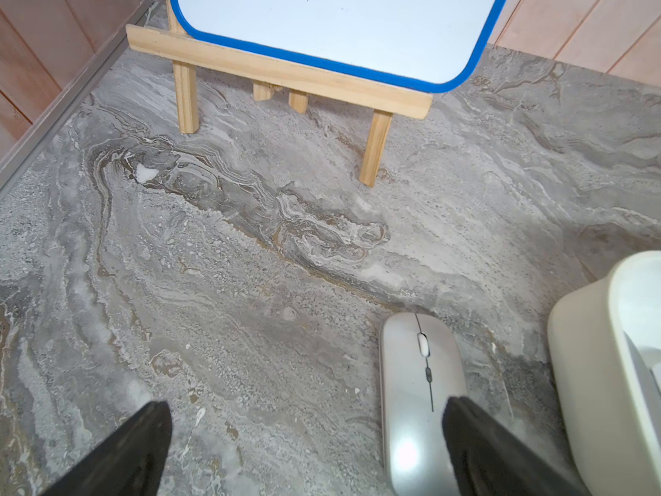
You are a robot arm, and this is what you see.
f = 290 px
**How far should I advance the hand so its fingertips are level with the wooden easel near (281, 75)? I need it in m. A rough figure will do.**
0.17

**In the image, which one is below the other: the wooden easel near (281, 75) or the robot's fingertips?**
The robot's fingertips

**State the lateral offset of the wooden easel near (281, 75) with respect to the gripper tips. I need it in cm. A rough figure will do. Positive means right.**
-2

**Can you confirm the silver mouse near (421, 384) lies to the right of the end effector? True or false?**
True

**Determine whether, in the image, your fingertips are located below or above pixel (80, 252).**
Below

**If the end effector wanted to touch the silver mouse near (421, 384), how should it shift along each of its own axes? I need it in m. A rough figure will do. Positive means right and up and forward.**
[0.07, -0.07, 0.06]

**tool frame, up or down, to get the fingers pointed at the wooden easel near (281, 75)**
up

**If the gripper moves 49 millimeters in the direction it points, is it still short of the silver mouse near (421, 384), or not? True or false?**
True

